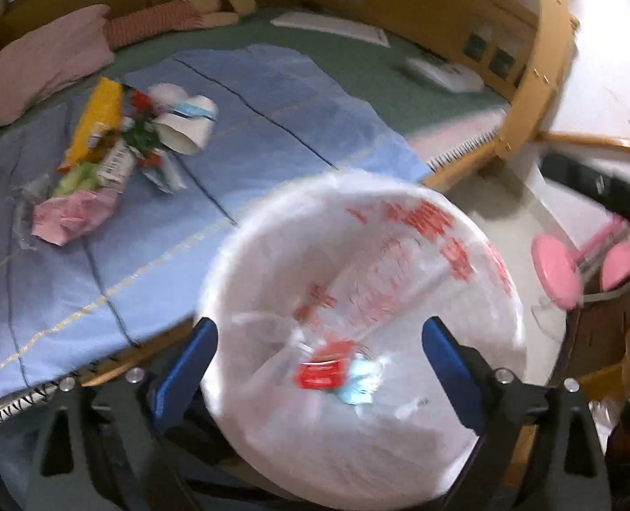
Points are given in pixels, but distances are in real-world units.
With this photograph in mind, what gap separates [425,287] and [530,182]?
1.244m

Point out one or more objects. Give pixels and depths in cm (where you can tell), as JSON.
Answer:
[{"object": "light blue mask", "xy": [361, 382], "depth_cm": 33.8}, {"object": "yellow wrapper", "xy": [96, 117]}, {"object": "red-printed bag", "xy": [418, 245], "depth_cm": 28.0}, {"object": "white paper cup", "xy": [189, 126], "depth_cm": 30.5}, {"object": "pink crumpled wrapper", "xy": [72, 214]}, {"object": "red cigarette box", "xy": [323, 371], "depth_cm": 29.8}]

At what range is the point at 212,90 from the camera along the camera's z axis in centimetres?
42.5

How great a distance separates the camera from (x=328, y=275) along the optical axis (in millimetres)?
337

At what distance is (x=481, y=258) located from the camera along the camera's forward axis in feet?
0.777

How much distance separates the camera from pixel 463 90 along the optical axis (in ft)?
2.154

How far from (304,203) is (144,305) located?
0.179m

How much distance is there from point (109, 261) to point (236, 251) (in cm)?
17.2

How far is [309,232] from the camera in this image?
0.255 meters

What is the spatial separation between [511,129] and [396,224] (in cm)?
62.4

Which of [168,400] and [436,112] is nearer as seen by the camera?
[168,400]

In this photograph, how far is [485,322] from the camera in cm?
23.4

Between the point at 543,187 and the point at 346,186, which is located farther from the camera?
the point at 543,187

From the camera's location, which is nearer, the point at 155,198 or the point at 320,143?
the point at 155,198

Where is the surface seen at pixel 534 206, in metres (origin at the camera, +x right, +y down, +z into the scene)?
(1.092, -0.232, 1.008)

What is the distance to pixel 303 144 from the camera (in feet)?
1.229

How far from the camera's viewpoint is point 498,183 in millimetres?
1086

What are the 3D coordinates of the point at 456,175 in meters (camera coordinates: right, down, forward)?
(0.309, -0.174, 0.515)
